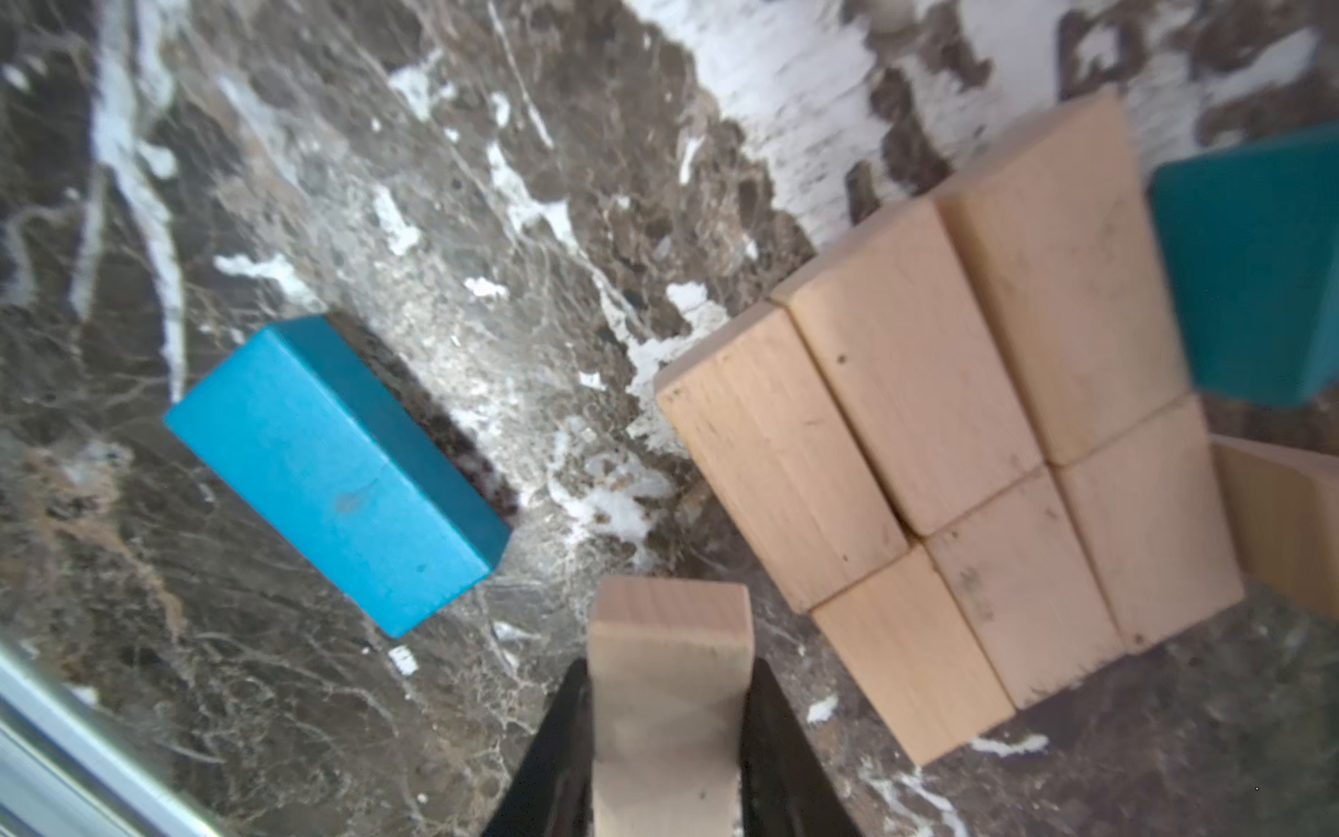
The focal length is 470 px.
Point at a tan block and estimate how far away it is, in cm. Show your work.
Position in the image: (881, 303)
Endpoints: (841, 409), (985, 325)
Apparent size = √((985 − 841)² + (409 − 325)²) = 167 px
Physical size ≈ 3.1 cm
Distance = focal length × physical size ÷ apparent size = 470 × 3.1 ÷ 167 = 8.7 cm
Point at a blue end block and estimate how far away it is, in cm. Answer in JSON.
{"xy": [290, 420], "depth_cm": 8.8}
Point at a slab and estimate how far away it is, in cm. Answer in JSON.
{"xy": [1141, 492], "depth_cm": 10.4}
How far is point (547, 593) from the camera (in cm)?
11.9
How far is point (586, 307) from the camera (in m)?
0.10
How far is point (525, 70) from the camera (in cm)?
8.5
